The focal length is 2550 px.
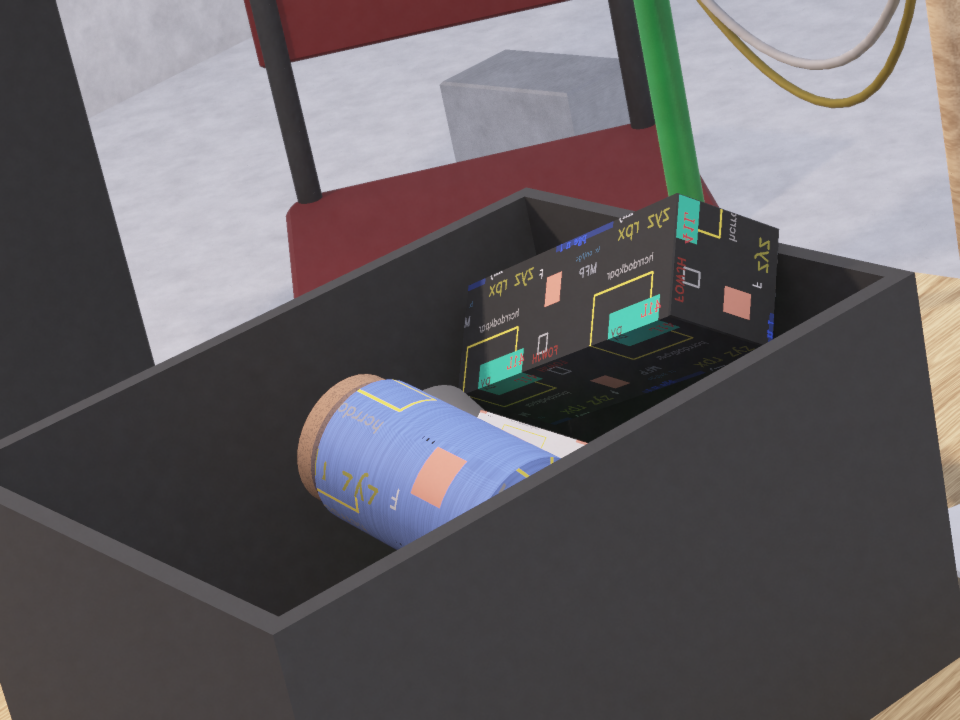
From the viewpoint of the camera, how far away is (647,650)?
46.97 inches

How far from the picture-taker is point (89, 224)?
321.4 cm

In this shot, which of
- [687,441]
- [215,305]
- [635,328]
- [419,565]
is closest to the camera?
[419,565]

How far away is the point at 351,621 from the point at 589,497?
0.448 feet

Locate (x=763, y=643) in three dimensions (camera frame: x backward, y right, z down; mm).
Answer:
(-1244, 139, 139)

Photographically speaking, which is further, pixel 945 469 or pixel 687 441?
pixel 945 469

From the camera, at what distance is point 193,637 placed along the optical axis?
1.113 metres

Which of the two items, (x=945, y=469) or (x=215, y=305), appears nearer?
(x=945, y=469)

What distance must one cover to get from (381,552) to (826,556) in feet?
0.990

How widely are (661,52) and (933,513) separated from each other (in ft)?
1.557

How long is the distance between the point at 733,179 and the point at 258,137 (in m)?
1.057

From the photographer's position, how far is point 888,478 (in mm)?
1279

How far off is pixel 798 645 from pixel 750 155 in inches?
111.15

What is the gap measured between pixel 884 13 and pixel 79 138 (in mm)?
1943

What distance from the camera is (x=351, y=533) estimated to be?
4.729 ft

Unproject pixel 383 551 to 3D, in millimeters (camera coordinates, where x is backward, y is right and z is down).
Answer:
(-1459, -55, 110)

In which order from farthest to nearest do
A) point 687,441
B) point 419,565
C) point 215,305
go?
point 215,305
point 687,441
point 419,565

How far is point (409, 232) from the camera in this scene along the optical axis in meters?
2.667

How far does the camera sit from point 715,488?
1201mm

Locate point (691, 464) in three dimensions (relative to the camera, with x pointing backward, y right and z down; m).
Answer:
(-1.188, 0.099, 0.049)

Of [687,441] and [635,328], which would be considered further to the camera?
[635,328]

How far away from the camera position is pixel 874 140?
3983mm

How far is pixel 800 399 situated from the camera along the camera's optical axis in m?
1.227
